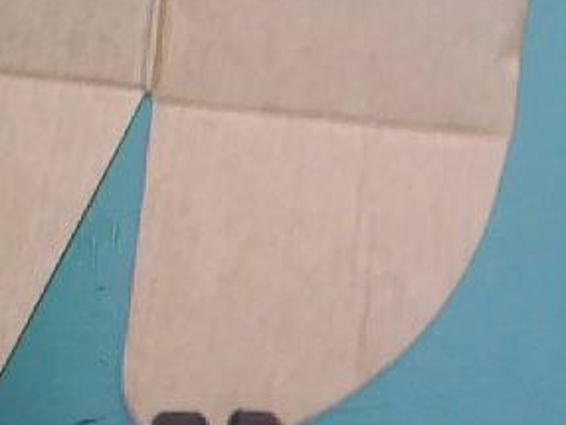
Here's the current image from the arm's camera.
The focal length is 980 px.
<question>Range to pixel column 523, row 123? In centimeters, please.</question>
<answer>The depth is 26.8 centimeters.</answer>
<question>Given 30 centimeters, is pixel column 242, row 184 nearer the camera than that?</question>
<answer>yes</answer>
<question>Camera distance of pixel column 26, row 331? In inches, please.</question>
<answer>The depth is 9.7 inches.</answer>
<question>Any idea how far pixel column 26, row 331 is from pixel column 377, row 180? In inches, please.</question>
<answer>Roughly 3.9 inches.</answer>
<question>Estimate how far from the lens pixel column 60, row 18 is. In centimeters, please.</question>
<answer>I'd say 27.2 centimeters.</answer>
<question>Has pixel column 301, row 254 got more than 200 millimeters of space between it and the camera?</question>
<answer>yes</answer>
